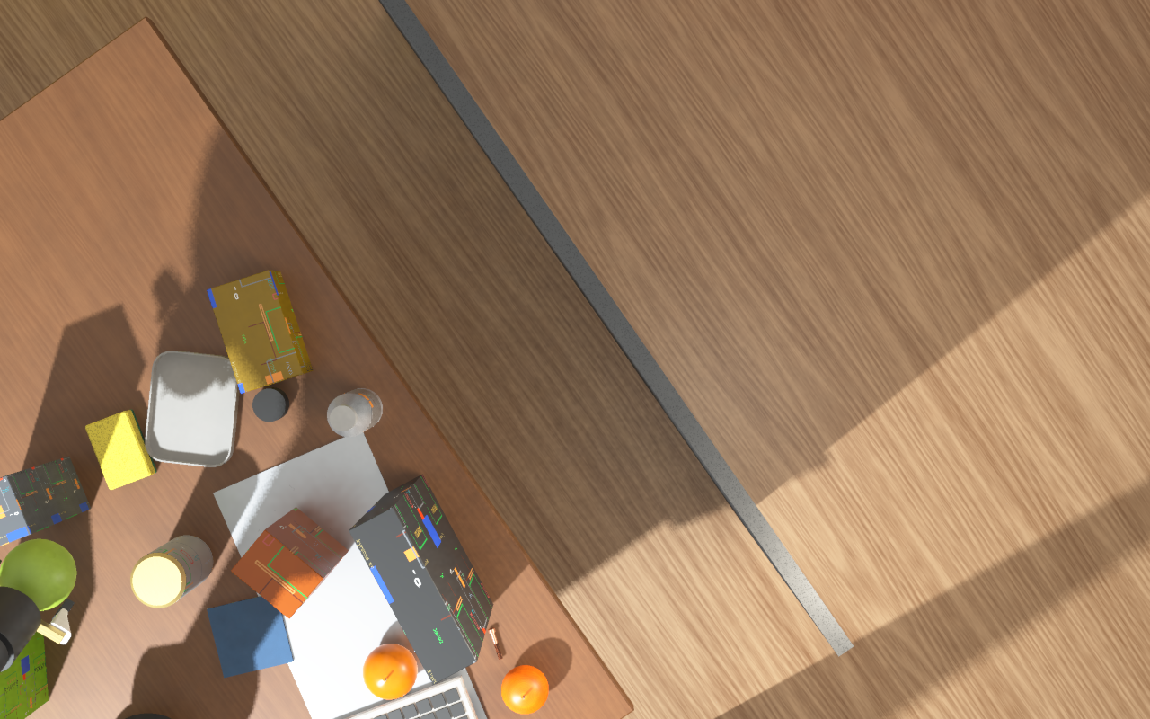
**Question:** how far is it the bottle near column 354, row 412 to the sponge near column 120, row 448
**Answer:** approx. 0.33 metres

**Question:** At what distance from the camera does the spot at pixel column 494, row 501 appear?
**Answer:** approx. 2.31 metres

**Question:** Checking: how far is the box near column 289, row 561 from my camera right now?
**Answer:** approx. 1.49 metres

**Question:** Estimate the distance from the camera to the bottle near column 354, row 412.
**Answer:** approx. 1.51 metres

**Question:** Along the viewing direction, how far away is the spot at pixel column 278, row 655?
**Answer:** approx. 1.65 metres

**Question:** Along the viewing direction, how far away is the sponge near column 120, row 448?
**Answer:** approx. 1.62 metres

**Question:** i need the depth for the spot at pixel column 109, row 448
**Answer:** approx. 1.62 metres

